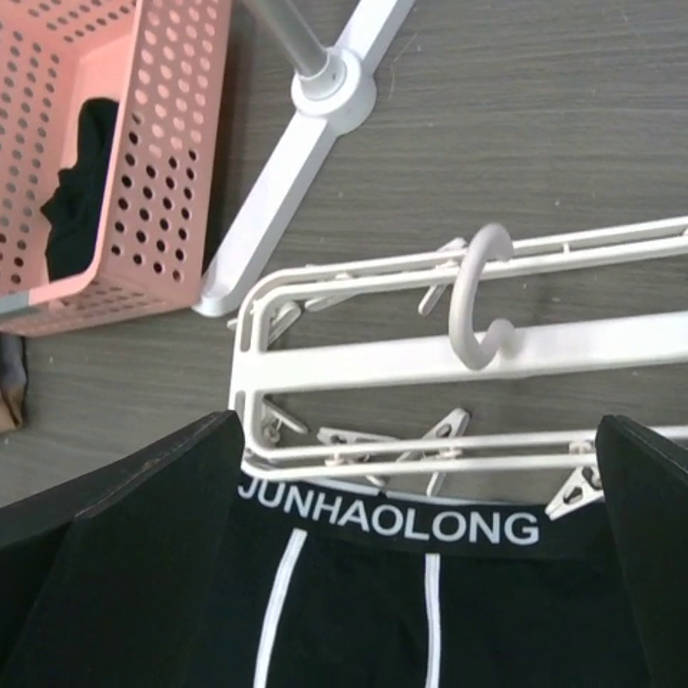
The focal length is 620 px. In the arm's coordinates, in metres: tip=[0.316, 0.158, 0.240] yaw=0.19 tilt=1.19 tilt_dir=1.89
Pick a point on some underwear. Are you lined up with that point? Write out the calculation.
Underwear: at (394, 591)
Where the gripper would land if lowered straight down: (544, 490)
Offset right in the image: about -0.088 m
Offset up in the image: about -0.056 m
Image right, in the arm's axes = (cos(yaw), sin(yaw)) = (cos(0.19), sin(0.19)) = (0.982, 0.189)
Image up, in the arm's axes = (-sin(yaw), cos(yaw)) = (-0.189, 0.982)
Move = offset right * image right + offset up * image up = -0.088 * (0.982, 0.189) + (-0.056) * (-0.189, 0.982) = (-0.076, -0.072) m
Goal = tip + move = (0.316, 0.158) + (-0.076, -0.072) = (0.240, 0.086) m
Distance to move = sqrt((-0.076)^2 + (-0.072)^2) = 0.105 m
Lined up (within 0.02 m)? 0.105 >= 0.02, so no
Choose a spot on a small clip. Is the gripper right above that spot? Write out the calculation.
Small clip: at (579, 493)
Where the gripper would land if lowered straight down: (544, 490)
Offset right in the image: about 0.021 m
Offset up in the image: about -0.003 m
Image right, in the arm's axes = (cos(yaw), sin(yaw)) = (cos(0.19), sin(0.19)) = (0.982, 0.189)
Image up, in the arm's axes = (-sin(yaw), cos(yaw)) = (-0.189, 0.982)
Move = offset right * image right + offset up * image up = 0.021 * (0.982, 0.189) + (-0.003) * (-0.189, 0.982) = (0.021, 0.001) m
Goal = tip + move = (0.316, 0.158) + (0.021, 0.001) = (0.337, 0.159) m
Distance to move = sqrt(0.021^2 + 0.001^2) = 0.021 m
Lined up (within 0.02 m)? 0.021 >= 0.02, so no
